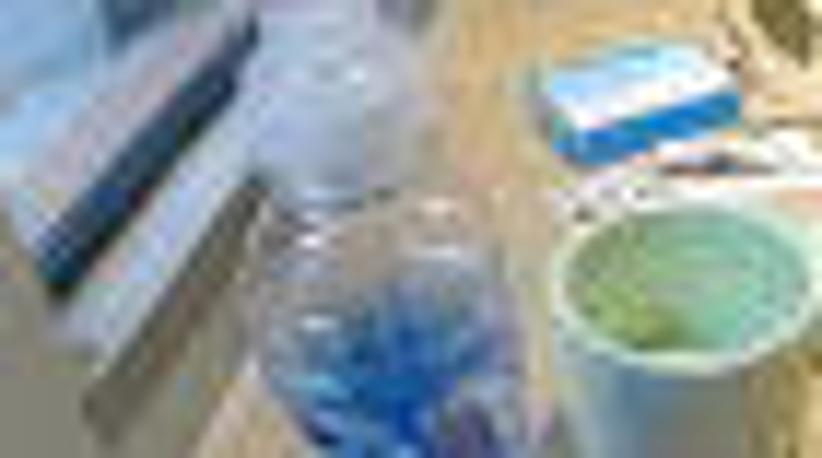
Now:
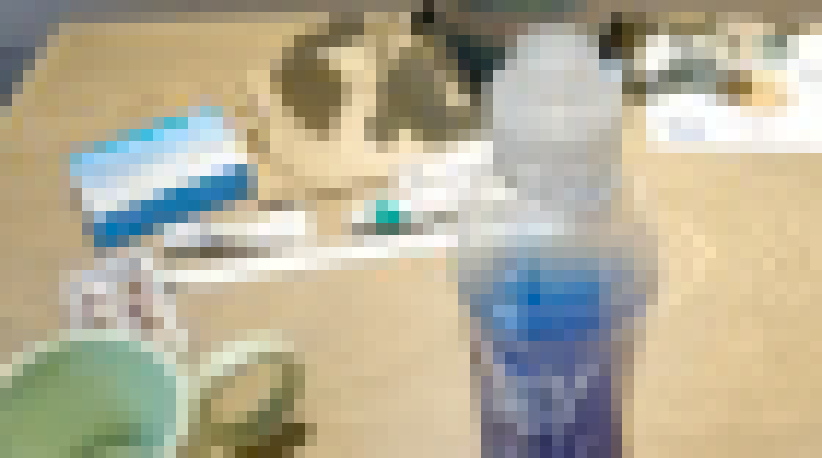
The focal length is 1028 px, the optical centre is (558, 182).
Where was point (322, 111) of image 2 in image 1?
[802, 43]
